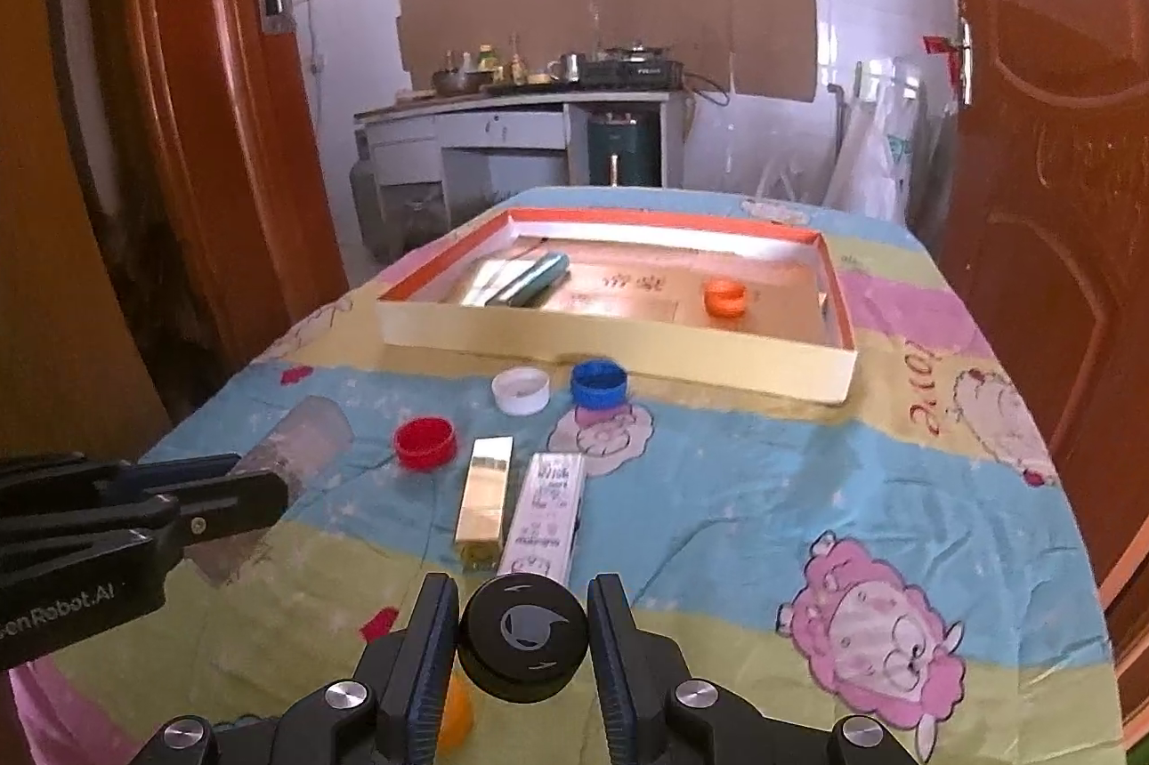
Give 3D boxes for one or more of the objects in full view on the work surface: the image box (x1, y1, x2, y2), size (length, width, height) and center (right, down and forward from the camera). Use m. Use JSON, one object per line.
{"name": "gold box", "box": [454, 437, 514, 568], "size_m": [0.058, 0.017, 0.015], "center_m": [-0.035, 0.049, 0.220]}

